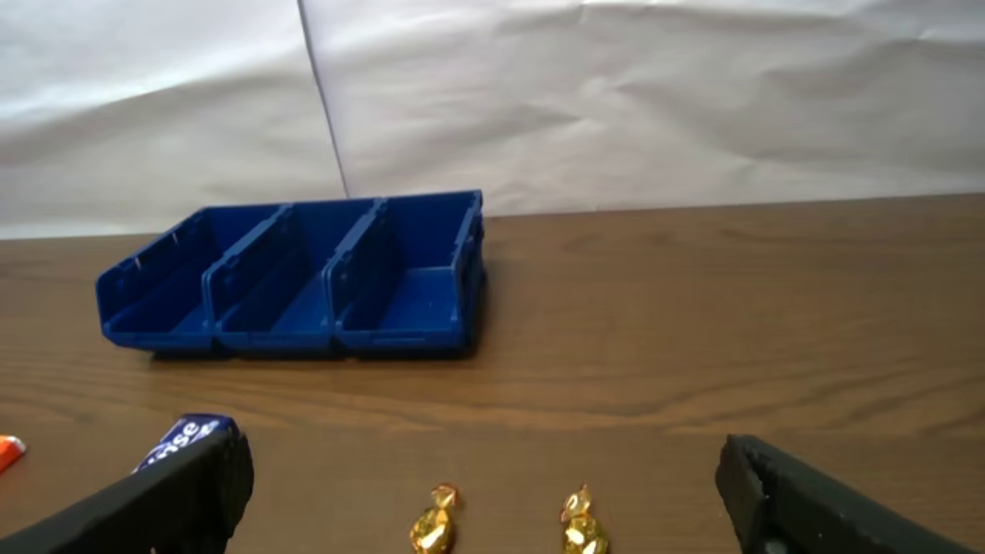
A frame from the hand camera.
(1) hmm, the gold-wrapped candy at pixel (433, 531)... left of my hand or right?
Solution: left
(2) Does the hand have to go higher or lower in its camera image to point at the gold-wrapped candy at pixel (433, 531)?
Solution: down
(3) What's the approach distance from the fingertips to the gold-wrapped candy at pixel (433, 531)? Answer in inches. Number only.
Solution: 3.6
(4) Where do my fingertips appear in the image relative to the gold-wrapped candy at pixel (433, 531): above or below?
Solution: above
